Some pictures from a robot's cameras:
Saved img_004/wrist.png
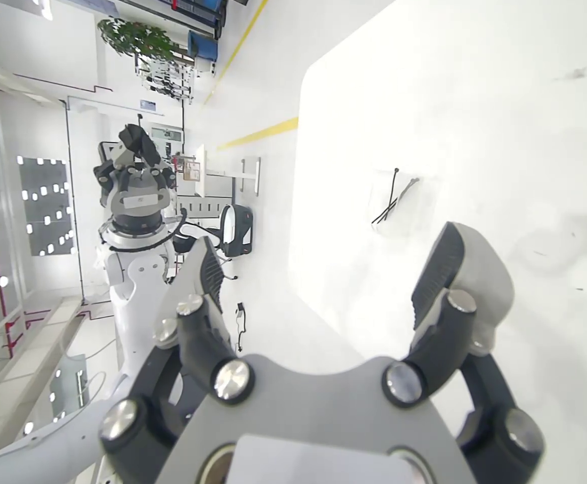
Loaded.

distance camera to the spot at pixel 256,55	2.75 m
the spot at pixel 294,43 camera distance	1.91 m
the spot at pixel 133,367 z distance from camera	0.48 m
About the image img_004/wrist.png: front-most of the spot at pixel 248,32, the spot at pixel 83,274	the spot at pixel 248,32
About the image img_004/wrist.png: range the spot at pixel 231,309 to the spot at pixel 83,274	5.60 m
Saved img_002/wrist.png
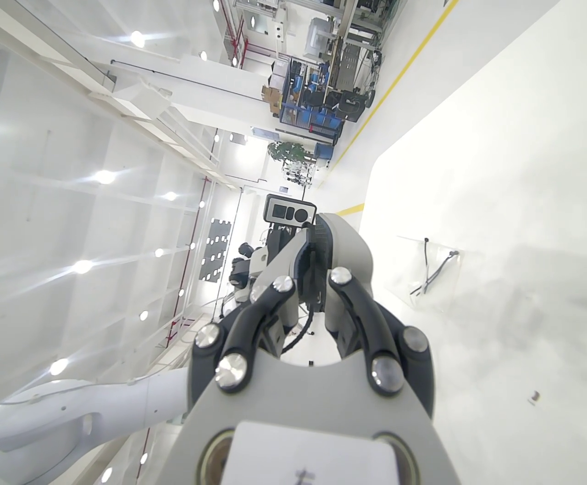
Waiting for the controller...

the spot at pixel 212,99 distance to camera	5.59 m
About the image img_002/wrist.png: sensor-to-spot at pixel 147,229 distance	8.07 m
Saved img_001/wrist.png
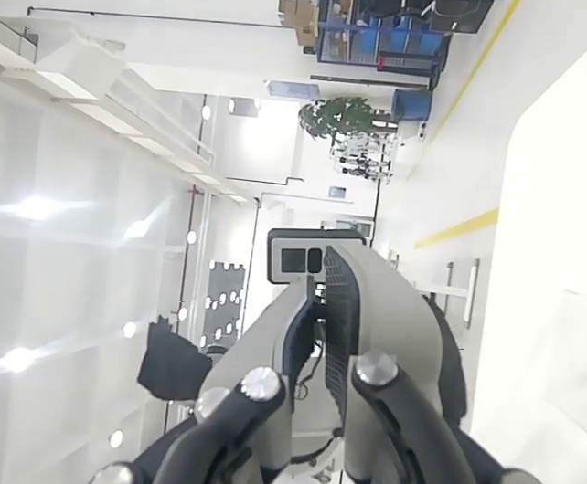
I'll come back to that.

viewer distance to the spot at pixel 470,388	2.49 m
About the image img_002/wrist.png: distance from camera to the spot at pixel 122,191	7.08 m
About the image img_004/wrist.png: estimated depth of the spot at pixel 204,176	2.63 m
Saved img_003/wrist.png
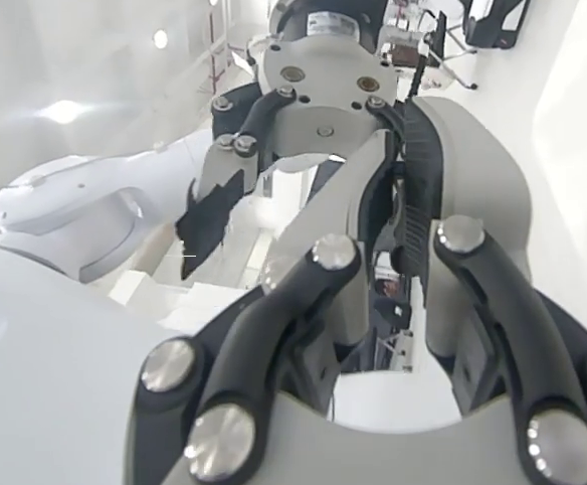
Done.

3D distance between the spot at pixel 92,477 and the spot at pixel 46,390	0.07 m
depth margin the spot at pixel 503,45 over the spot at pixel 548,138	2.09 m
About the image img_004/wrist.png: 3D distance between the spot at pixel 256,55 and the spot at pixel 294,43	1.14 m
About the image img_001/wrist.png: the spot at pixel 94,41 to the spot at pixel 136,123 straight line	2.17 m
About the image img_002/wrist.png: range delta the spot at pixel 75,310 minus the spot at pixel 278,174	-3.26 m
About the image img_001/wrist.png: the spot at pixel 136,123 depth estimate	8.68 m
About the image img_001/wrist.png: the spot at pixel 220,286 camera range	10.11 m
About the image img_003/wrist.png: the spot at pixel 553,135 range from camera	0.49 m
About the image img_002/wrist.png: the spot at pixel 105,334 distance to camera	6.57 m
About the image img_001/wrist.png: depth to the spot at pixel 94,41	6.61 m
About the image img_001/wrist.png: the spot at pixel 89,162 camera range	9.00 m
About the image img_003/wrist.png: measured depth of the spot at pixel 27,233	0.54 m
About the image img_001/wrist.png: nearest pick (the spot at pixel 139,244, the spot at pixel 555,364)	the spot at pixel 555,364
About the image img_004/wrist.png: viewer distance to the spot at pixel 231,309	4.23 m
